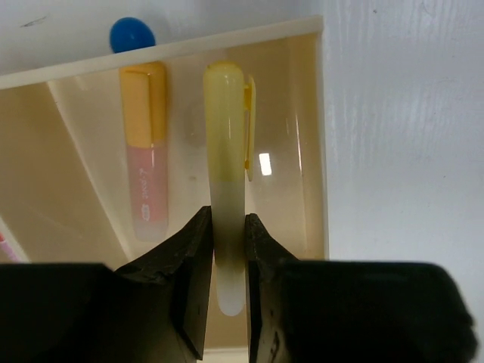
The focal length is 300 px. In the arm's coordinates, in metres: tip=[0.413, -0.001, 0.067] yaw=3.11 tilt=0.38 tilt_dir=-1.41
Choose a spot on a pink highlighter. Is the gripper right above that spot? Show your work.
Pink highlighter: pixel (141, 81)
Spot straight below the gripper: (229, 217)
Error right in the picture ≈ -0.050 m
Error up in the picture ≈ 0.059 m
Picture right, in the arm's axes = (cos(yaw), sin(yaw)) = (cos(3.11), sin(3.11)) = (-1.000, 0.032)
Picture up, in the arm's axes = (-sin(yaw), cos(yaw)) = (-0.032, -1.000)
Move = error right · picture right + error up · picture up = -0.050 · (-1.000, 0.032) + 0.059 · (-0.032, -1.000) = (0.048, -0.061) m
New position = tip + move = (0.413, -0.001) + (0.048, -0.061) = (0.461, -0.062) m
Distance to move = √(0.048² + (-0.061)²) = 0.078 m
Lined up (within 0.02 m)? 0.078 ≥ 0.02, so no
